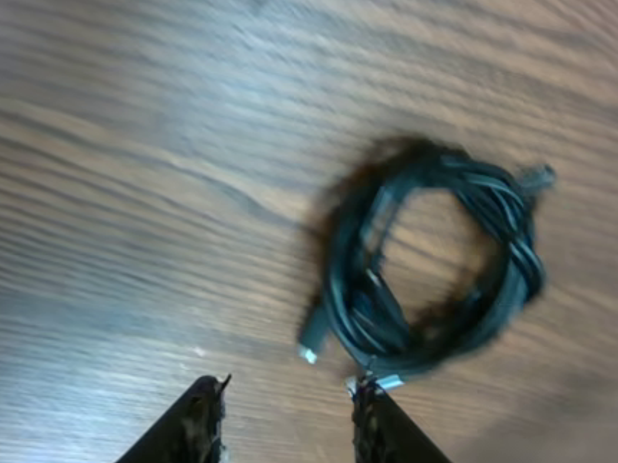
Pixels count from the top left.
<question>So how much further back is the spot at pixel (x=552, y=40) than the spot at pixel (x=212, y=26), then (centimeters)? A rough figure will do. Number only.</question>
<answer>5</answer>
<question>So how much further back is the spot at pixel (x=468, y=268) than the spot at pixel (x=231, y=112), then (centimeters)? A rough figure will do. Number only.</question>
<answer>7</answer>
<question>So how much further back is the spot at pixel (x=559, y=410) than the spot at pixel (x=495, y=99), then (centimeters)? A rough figure will do. Number only.</question>
<answer>9</answer>
<question>Depth of the spot at pixel (x=296, y=195) from the viewer (centimeters)? A rough figure will do. Number only.</question>
<answer>21</answer>
<question>Give me the direct distance from the spot at pixel (x=495, y=99) to the spot at pixel (x=552, y=40). I need it in centimeters. A rough figure will do. Number only.</question>
<answer>4</answer>
<question>Using depth, how far is the spot at pixel (x=296, y=195) from the spot at pixel (x=231, y=112) (centimeters)? A rough figure will do. Number only.</question>
<answer>5</answer>
<question>I want to know how far the spot at pixel (x=468, y=268) is from the spot at pixel (x=559, y=410). I need it in centimeters. A rough figure will do. Number only.</question>
<answer>15</answer>
